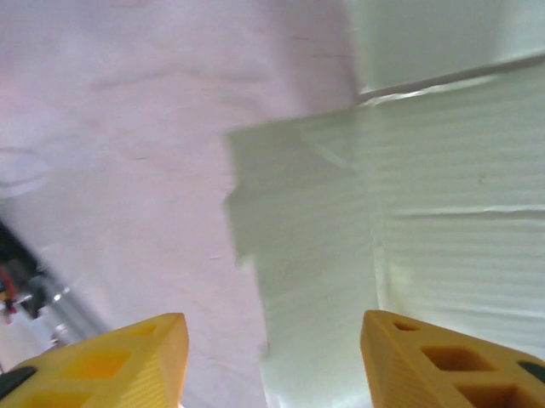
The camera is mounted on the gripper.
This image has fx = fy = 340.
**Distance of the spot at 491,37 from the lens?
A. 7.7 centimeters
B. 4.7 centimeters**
A

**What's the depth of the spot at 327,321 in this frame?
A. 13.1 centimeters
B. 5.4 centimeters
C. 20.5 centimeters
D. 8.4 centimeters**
A

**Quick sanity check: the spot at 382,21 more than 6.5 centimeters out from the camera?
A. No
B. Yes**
B

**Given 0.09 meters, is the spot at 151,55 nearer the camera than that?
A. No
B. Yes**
A

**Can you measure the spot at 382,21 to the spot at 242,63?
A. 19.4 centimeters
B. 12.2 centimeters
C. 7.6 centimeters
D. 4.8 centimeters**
D

